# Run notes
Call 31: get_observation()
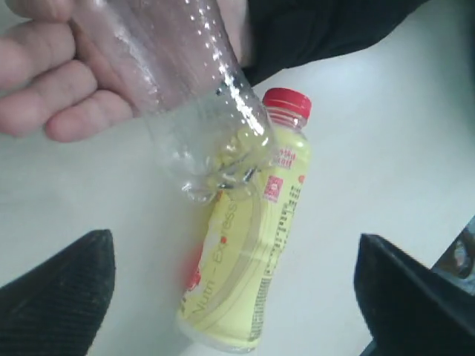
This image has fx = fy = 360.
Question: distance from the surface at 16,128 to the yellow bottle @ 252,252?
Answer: 16.4 cm

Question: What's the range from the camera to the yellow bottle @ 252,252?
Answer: 25.4 cm

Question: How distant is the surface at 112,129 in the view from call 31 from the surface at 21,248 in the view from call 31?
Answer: 9.2 cm

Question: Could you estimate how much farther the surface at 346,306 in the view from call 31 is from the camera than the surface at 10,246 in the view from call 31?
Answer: 18.1 cm

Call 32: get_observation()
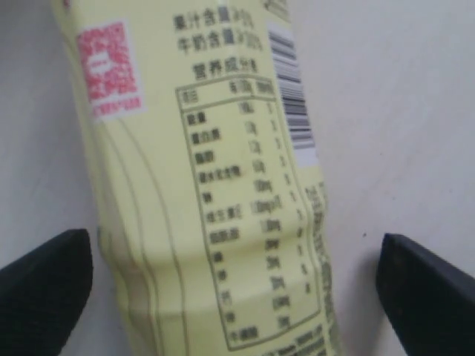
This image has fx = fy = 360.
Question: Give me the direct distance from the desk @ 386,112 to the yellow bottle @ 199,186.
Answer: 8.0 cm

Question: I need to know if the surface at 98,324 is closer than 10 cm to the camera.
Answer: no

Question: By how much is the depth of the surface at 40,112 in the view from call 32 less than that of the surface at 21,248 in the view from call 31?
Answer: 8.6 cm

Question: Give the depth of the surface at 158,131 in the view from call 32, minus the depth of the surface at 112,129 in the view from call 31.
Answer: -17.9 cm

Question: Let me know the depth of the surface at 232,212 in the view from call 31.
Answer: 26.0 cm

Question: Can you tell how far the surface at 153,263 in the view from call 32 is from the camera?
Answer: 7.2 cm

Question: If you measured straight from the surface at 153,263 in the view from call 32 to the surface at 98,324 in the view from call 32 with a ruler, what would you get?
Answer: 8.5 cm

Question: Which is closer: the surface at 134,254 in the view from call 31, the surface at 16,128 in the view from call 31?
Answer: the surface at 16,128 in the view from call 31

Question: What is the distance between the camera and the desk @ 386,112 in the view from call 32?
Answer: 12.4 cm

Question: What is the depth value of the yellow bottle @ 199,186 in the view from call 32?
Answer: 7.2 cm

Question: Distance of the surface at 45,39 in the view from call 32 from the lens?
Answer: 14.1 cm

